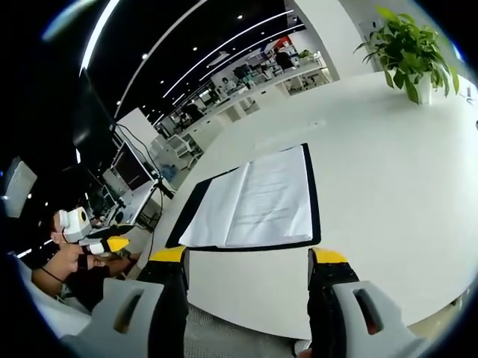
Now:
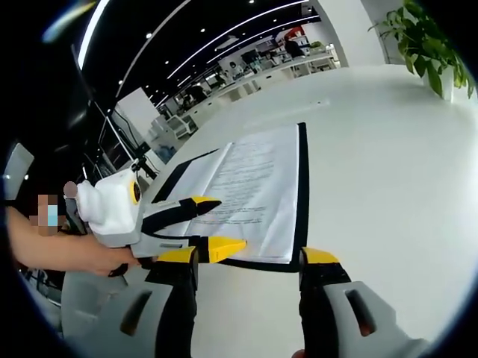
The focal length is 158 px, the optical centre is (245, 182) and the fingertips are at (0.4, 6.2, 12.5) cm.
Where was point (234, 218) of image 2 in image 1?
[266, 219]
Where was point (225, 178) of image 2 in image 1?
[251, 191]
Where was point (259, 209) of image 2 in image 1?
[284, 210]
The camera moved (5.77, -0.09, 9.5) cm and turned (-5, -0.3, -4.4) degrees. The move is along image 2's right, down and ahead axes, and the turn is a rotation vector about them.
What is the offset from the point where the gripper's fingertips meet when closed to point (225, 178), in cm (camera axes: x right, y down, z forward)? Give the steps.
In image 1: (251, 191)
Lens distortion: small
With the camera's turn undone = (251, 191) rotated by (5, 0.3, 4.4) degrees = (252, 178)
Parallax in x = 252 − 225 = 27 px
Pixels from centre = 252 − 245 = 7 px
Depth = (focal length × move right − pixels from centre × move ahead) ÷ parallax = (158 × 5.77 − 7 × 9.5) ÷ 27 = (911.66 − 66.5) ÷ 27 = 845.16 ÷ 27 = 31.3 cm
Right of the camera = (x − centre x) × depth ÷ focal length = (225 − 245) × 31.3 ÷ 158 = -4.0 cm
Down from the camera = (y − centre y) × depth ÷ focal length = (178 − 182) × 31.3 ÷ 158 = -0.8 cm
From the fingertips = (right, down, depth) − fingertips = (-4.0, -0.8, 31.3) − (0.4, 6.2, 12.5) = (-4.4, -7.0, 18.8) cm
Would the fingertips close on that exact spot? no
